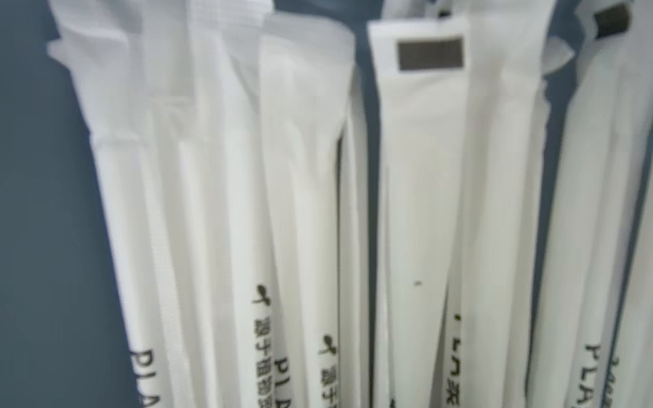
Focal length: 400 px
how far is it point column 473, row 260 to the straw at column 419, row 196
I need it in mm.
approximately 17 millimetres
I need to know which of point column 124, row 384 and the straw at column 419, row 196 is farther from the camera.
point column 124, row 384
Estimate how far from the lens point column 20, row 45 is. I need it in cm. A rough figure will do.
approximately 9 centimetres
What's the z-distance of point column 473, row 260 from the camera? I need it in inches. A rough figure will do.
approximately 3 inches
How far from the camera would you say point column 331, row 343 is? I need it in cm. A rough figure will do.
approximately 9 centimetres
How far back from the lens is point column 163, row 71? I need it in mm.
approximately 83 millimetres
